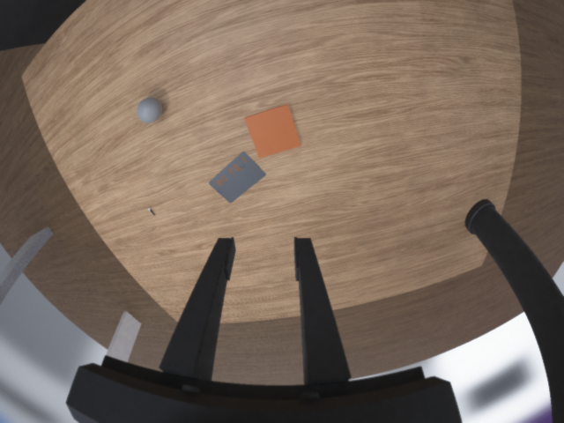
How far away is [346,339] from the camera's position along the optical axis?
2.252 meters

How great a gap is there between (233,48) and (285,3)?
0.097 meters

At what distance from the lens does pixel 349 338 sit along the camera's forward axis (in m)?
2.241

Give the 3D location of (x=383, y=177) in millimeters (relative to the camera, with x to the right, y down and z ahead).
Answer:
(174, -58, 370)

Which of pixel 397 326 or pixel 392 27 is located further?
pixel 397 326

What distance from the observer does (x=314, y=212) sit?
1.353 ft

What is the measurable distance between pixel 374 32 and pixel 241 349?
2.933 m

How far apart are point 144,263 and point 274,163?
414 mm

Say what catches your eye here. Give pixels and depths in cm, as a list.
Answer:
- tile (272, 130): 32.4 cm
- ball (149, 110): 27.1 cm
- card (237, 177): 37.3 cm

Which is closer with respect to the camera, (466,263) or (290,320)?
(466,263)

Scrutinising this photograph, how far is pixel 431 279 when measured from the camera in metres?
0.538

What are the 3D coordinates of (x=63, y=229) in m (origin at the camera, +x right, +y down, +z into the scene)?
(-1.906, 0.158, 1.407)

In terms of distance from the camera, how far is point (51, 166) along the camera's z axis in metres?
1.076

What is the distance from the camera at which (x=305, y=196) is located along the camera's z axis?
394 mm

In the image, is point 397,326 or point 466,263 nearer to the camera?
point 466,263

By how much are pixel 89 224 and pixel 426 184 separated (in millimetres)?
2008

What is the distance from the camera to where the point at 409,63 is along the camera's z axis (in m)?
0.260

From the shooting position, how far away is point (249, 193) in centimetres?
39.1
